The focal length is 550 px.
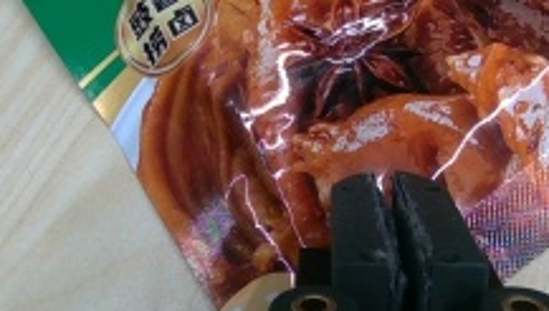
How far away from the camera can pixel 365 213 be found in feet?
0.27

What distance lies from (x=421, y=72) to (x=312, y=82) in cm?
2.3

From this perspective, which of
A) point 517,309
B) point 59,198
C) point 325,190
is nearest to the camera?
point 517,309

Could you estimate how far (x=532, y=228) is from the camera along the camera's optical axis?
4.03 inches

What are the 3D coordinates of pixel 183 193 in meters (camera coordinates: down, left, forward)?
(0.008, 0.019, 0.118)

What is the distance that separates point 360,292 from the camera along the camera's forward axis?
7.2 centimetres

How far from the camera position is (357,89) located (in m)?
0.11

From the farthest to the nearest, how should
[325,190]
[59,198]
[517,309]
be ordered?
[59,198], [325,190], [517,309]

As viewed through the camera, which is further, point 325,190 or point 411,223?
point 325,190

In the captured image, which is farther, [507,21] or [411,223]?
[507,21]

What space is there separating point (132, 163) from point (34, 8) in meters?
0.05

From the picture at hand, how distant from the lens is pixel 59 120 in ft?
0.45

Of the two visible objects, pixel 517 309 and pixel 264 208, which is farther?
pixel 264 208

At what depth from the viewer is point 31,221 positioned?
127mm

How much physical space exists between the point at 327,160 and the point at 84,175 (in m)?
0.06

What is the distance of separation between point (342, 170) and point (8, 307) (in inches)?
2.95

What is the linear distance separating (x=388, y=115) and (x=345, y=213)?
35 mm

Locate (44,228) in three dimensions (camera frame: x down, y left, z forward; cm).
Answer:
(1.6, 5.0, 12.5)

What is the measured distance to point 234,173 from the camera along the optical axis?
11.5 cm

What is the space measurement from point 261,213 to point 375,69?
3.9 centimetres

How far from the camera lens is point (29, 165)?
5.23 inches

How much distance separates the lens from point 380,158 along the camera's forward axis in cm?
10.8

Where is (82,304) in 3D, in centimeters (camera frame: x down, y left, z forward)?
(3.1, 3.9, 11.6)
